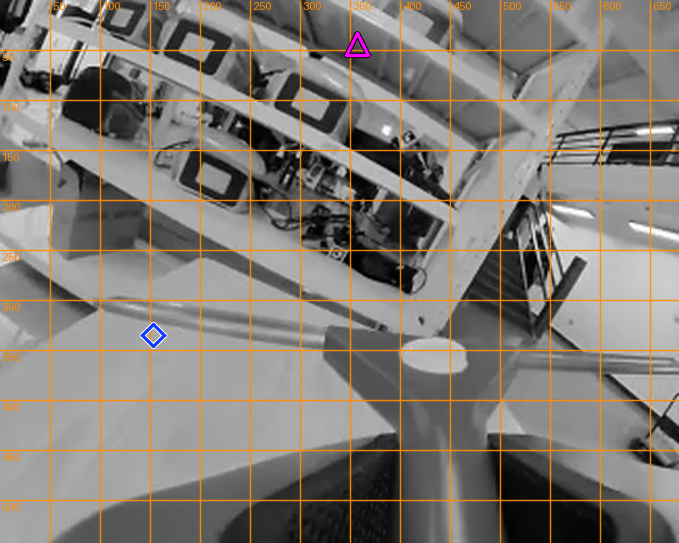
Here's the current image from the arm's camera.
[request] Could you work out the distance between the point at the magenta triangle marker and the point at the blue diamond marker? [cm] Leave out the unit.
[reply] 127.1
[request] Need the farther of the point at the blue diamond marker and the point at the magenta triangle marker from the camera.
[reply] point at the magenta triangle marker
